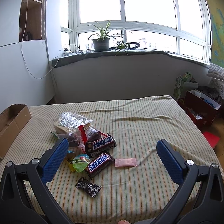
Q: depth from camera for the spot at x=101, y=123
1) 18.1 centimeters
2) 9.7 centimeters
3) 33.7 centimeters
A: 3
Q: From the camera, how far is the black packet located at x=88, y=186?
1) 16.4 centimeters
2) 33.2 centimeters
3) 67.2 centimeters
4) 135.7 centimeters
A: 1
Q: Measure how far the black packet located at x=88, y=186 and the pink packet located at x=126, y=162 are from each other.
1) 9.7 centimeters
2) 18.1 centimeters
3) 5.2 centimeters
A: 1
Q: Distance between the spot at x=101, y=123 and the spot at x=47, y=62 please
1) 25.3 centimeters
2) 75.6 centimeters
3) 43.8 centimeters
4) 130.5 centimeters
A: 2
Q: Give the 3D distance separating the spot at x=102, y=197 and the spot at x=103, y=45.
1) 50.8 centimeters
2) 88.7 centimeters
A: 2
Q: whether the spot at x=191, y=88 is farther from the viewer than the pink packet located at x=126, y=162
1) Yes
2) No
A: 1
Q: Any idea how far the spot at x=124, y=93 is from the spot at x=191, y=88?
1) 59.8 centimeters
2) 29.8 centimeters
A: 1
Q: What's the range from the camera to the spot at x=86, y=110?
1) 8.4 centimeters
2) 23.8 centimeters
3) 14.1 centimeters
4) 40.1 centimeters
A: 4
